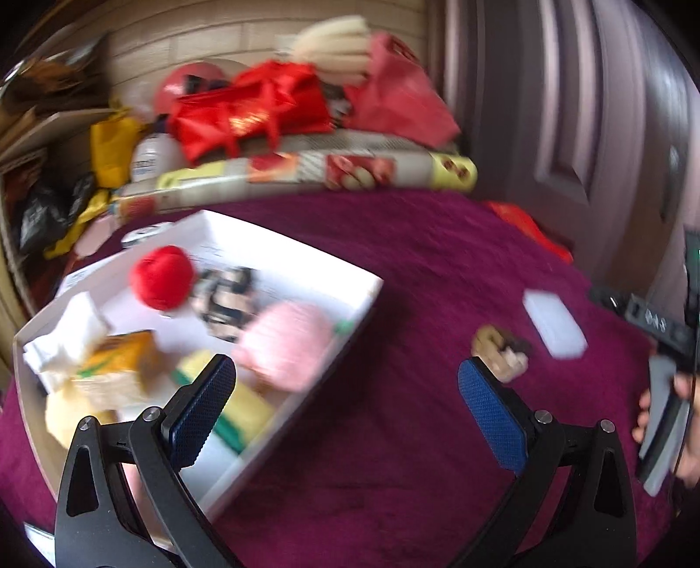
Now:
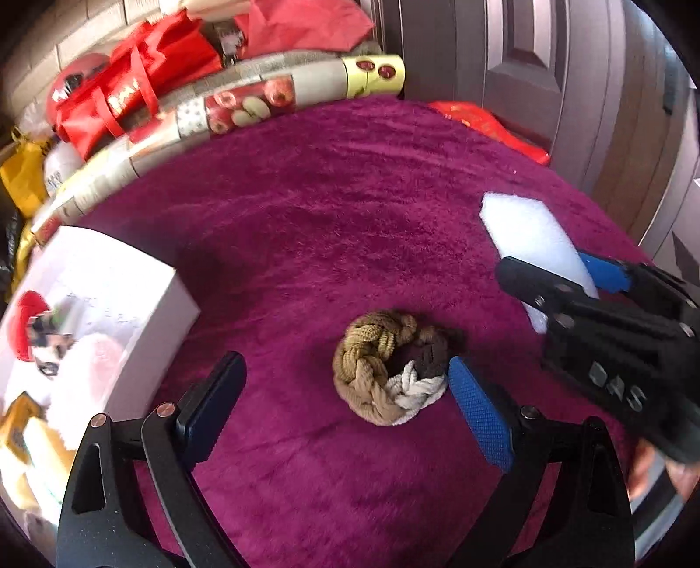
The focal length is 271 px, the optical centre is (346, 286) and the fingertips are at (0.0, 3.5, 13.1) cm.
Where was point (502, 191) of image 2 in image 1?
[542, 280]
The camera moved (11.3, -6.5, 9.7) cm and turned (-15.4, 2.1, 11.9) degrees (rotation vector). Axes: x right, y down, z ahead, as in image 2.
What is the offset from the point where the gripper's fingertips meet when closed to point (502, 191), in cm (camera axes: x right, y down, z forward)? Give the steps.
Match in image 1: (542, 280)
Lens distortion: too large to triangulate
Estimated depth ≈ 21.5 cm
Right of the camera ≈ 14.8 cm
Down from the camera ≈ -9.1 cm
Offset = (right, down, depth) - fingertips = (14.8, -9.1, 21.5) - (0.0, 3.5, 13.1) = (14.8, -12.6, 8.4) cm
Between the fingers? no
